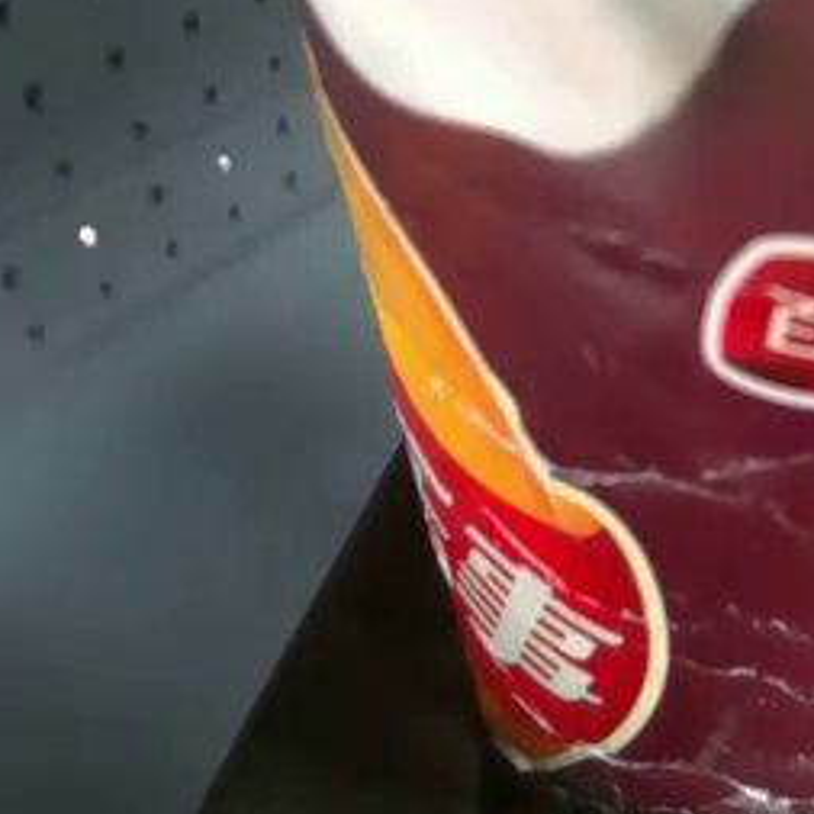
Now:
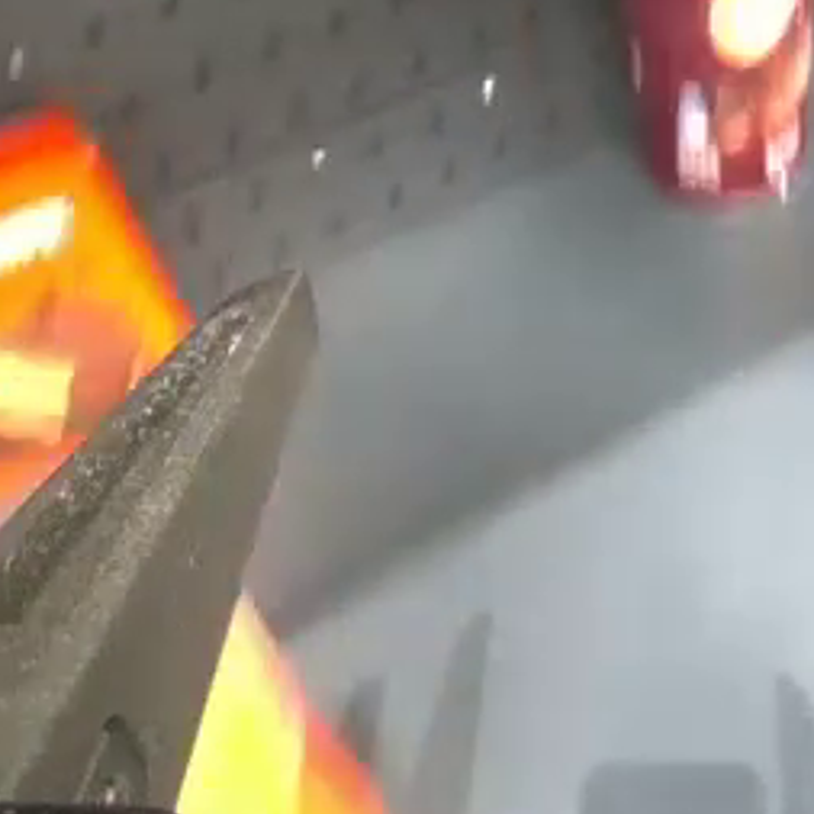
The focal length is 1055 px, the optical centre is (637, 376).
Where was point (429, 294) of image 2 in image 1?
[41, 529]
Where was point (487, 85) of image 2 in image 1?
[82, 224]
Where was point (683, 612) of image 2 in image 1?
out of view
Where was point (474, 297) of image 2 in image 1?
[109, 527]
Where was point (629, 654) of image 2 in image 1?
out of view
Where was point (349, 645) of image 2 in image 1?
out of view
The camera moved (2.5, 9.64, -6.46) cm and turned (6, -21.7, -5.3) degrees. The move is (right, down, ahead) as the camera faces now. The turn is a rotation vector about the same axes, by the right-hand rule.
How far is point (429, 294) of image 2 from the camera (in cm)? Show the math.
Same point in image 1: (41, 529)
Lens distortion: small
With the camera's turn undone = (41, 529) rotated by (-6, 21.7, 5.3) degrees = (473, 586)
Parallax in y = 586 - 294 = 292 px
Pixels from centre = 586 - 376 = 210 px
Depth = (focal length × move down - pixels from centre × move ahead) / parallax = (1055 × 9.64 - 210 × (-6.46)) / 292 = (10170.2 - (-1356.6)) / 292 = 11526.8 / 292 = 39.5 cm
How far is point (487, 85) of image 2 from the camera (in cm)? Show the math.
Same point in image 1: (82, 224)
Lens distortion: small
With the camera's turn undone = (82, 224) rotated by (-6, 21.7, 5.3) degrees = (537, 320)
Parallax in y = 320 - 85 = 235 px
Pixels from centre = 320 - 376 = -56 px
Depth = (focal length × move down - pixels from centre × move ahead) / parallax = (1055 × 9.64 - (-56) × (-6.46)) / 235 = (10170.2 - 361.76) / 235 = 9808.44 / 235 = 41.7 cm
